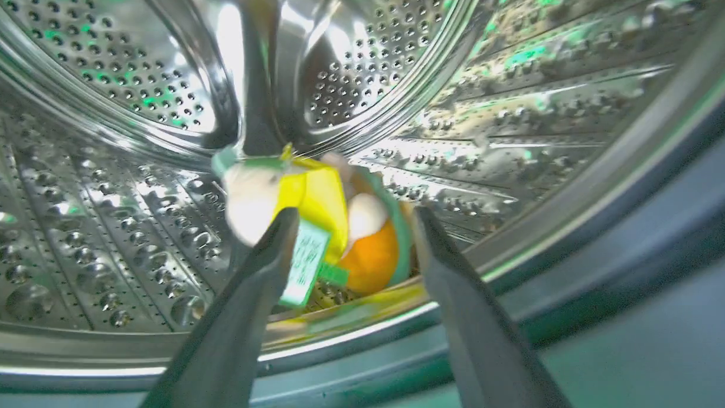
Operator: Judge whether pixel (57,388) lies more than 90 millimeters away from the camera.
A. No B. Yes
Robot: B
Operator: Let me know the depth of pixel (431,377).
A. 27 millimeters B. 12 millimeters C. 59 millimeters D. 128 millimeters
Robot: D
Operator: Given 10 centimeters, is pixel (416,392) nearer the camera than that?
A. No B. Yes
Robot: A
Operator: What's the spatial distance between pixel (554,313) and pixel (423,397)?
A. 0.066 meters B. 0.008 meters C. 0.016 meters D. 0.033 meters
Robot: A
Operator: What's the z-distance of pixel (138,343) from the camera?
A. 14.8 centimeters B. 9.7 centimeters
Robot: A
